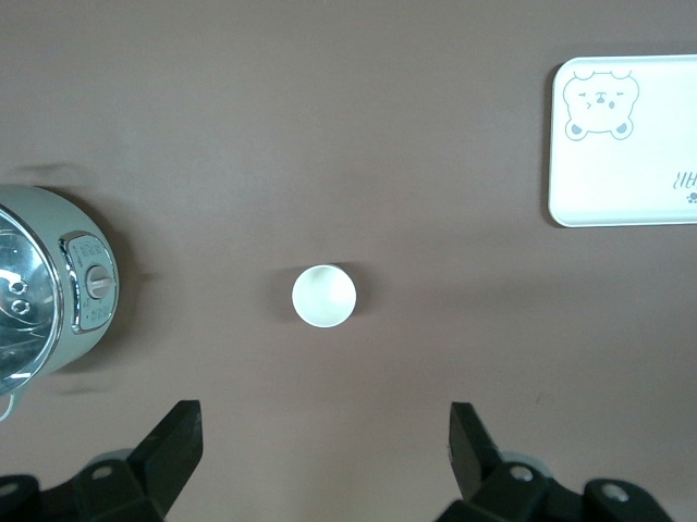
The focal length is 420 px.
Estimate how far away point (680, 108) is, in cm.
56.6
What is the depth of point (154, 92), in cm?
55.2
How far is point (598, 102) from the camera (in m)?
0.562
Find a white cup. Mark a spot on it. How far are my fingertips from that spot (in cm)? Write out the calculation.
Where the fingertips would meet: at (325, 425), depth ≈ 16.4 cm
White cup: at (322, 290), depth ≈ 57.9 cm
Ahead = object depth − fingertip depth = 57.9 − 16.4 = 41.5 cm
Right of the fingertips ≈ -2.9 cm
Down from the fingertips ≈ -2.8 cm
Distance = √(ahead² + right² + down²) = √(41.5² + (-2.9)² + (-2.8)²) = 41.7 cm
